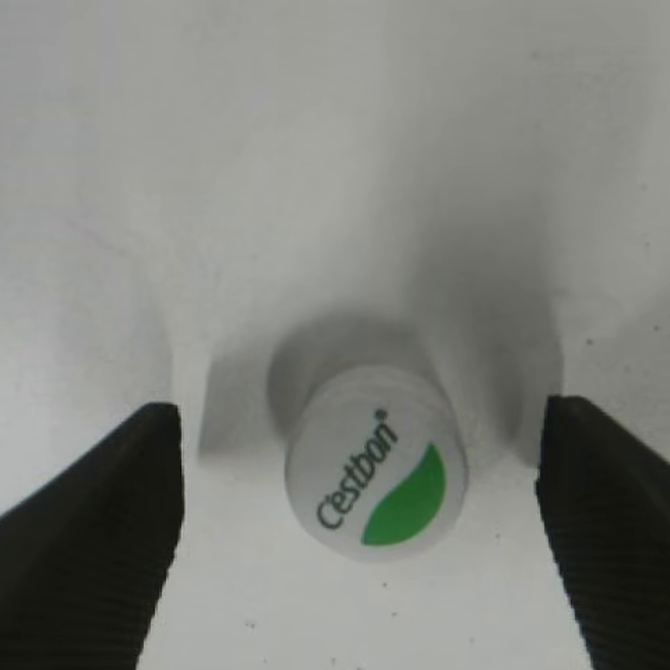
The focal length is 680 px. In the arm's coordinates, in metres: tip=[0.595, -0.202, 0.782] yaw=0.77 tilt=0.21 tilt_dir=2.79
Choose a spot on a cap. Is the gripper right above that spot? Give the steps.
Cap: pixel (376, 473)
Going straight down, the gripper lands at: (363, 453)
Gap right in the picture ≈ 0.003 m
Gap up in the picture ≈ 0.004 m
Picture right, in the arm's axes = (cos(yaw), sin(yaw)) = (cos(0.77), sin(0.77)) = (0.718, 0.696)
Picture up, in the arm's axes = (-sin(yaw), cos(yaw)) = (-0.696, 0.718)
Move = gap right × picture right + gap up × picture up = 0.003 × (0.718, 0.696) + 0.004 × (-0.696, 0.718) = (-0.001, 0.005) m
Target = tip + move = (0.595, -0.202) + (-0.001, 0.005) = (0.594, -0.197) m
Distance to move = √((-0.001)² + 0.005²) = 0.005 m
Lined up (within 0.02 m)? 0.005 < 0.02, so yes
